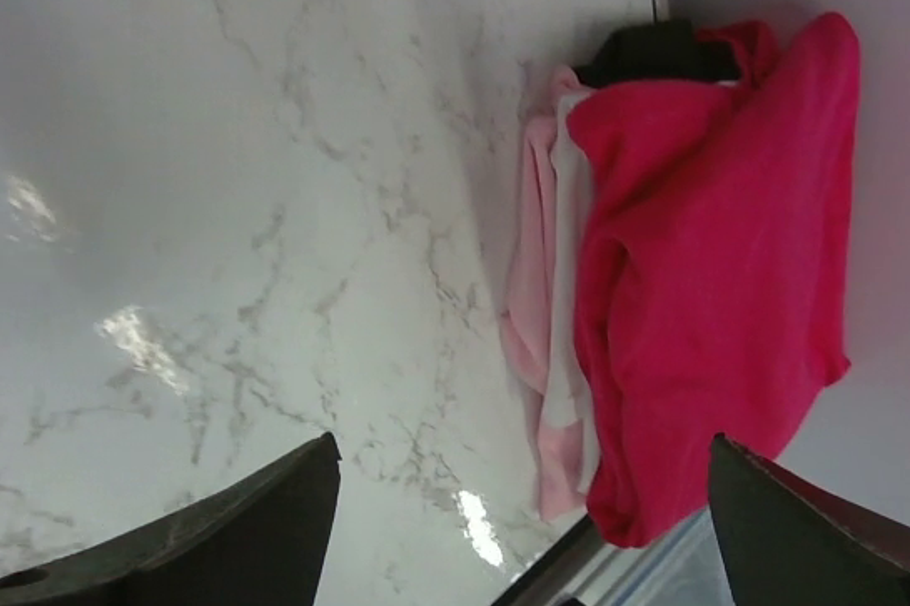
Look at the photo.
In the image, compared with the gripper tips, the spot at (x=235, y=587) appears lower.
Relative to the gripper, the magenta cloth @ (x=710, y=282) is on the right.
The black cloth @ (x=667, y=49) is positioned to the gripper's right.
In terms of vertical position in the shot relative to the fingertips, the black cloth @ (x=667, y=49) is further up.
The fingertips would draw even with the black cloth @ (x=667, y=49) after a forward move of 21 cm.
